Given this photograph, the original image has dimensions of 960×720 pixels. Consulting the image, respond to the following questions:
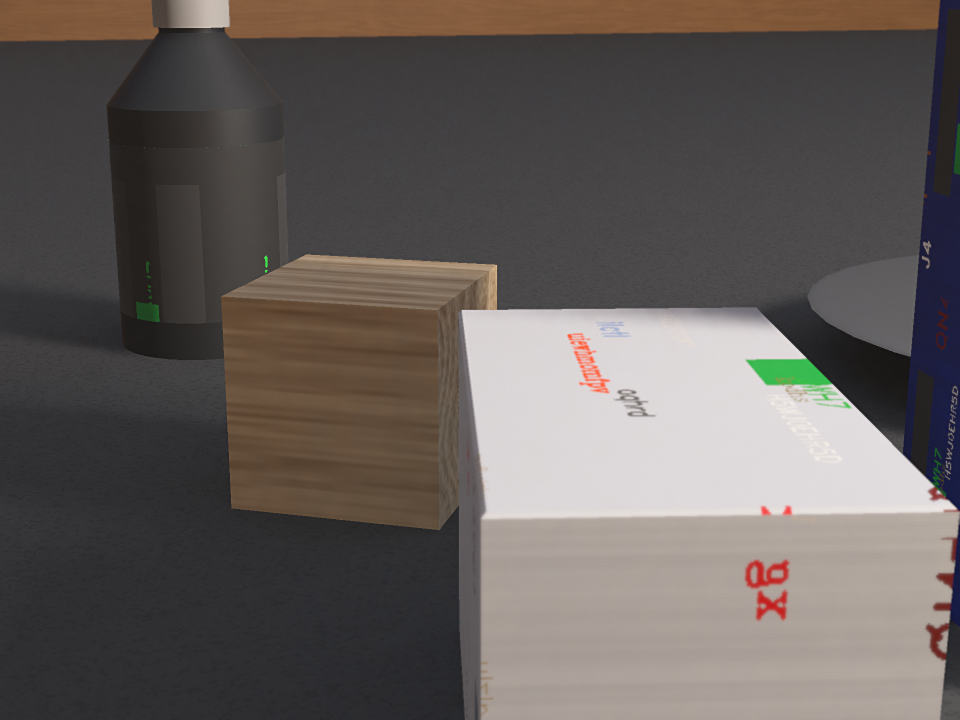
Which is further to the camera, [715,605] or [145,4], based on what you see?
[145,4]

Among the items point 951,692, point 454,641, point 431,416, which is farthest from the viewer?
point 431,416

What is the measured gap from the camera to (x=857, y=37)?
3292 mm

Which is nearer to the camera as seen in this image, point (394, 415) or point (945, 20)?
point (945, 20)

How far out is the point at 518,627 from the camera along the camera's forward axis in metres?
0.202

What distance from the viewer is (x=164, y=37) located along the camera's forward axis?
55.8 centimetres

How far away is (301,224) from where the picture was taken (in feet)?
2.860

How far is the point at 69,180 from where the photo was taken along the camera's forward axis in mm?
1054

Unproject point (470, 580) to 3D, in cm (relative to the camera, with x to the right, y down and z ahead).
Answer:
(-0.2, 3.8, 24.7)

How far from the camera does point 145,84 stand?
55.1 cm

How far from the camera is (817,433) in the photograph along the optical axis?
23.1 centimetres

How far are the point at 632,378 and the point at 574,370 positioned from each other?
0.038 ft

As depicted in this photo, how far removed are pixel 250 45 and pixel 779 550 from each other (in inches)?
113.08

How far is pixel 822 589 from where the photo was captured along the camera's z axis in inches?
7.97

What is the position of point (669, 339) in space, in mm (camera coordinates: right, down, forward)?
(39, -4, 290)

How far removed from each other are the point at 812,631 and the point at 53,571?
0.228 metres

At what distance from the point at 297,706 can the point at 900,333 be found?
0.351m
